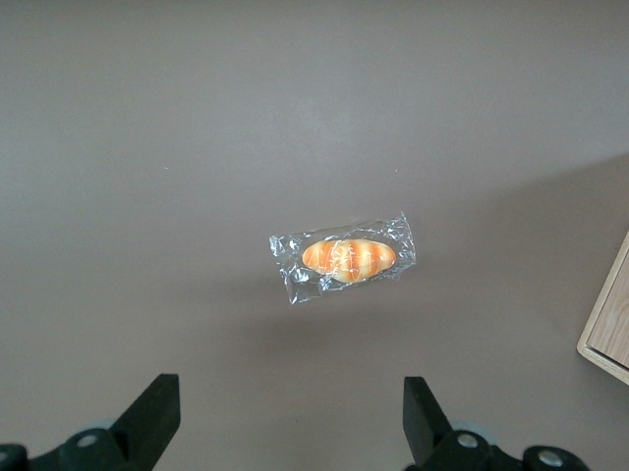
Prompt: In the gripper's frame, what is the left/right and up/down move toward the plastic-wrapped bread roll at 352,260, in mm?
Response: It's 61 millimeters right and 33 millimeters down in the gripper's frame.

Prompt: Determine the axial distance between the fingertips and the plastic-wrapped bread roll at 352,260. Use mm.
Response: Roughly 351 millimeters.

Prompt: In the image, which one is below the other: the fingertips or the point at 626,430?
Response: The point at 626,430 appears below the fingertips in the image.

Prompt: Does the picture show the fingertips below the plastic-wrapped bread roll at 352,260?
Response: Yes.

